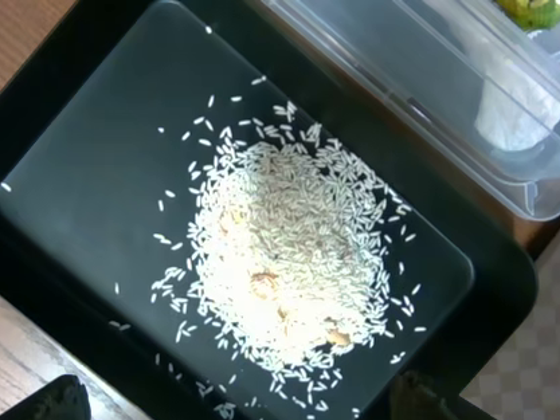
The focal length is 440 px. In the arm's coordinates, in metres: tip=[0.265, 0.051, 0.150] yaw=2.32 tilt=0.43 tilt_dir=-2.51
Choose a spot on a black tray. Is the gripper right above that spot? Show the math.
Black tray: at (50, 234)
Spot straight below the gripper: (220, 291)
Gap right in the image ≈ -0.097 m
Gap up in the image ≈ 0.032 m
Image right, in the arm's axes = (cos(yaw), sin(yaw)) = (cos(2.32), sin(2.32)) = (-0.681, 0.732)
Image up, in the arm's axes = (-sin(yaw), cos(yaw)) = (-0.732, -0.681)
Move = gap right × image right + gap up × image up = -0.097 × (-0.681, 0.732) + 0.032 × (-0.732, -0.681) = (0.043, -0.093) m
New position = tip + move = (0.265, 0.051) + (0.043, -0.093) = (0.308, -0.042) m
Length of the move = √(0.043² + (-0.093)²) = 0.102 m
Lined up (within 0.02 m)? 0.102 ≥ 0.02, so no
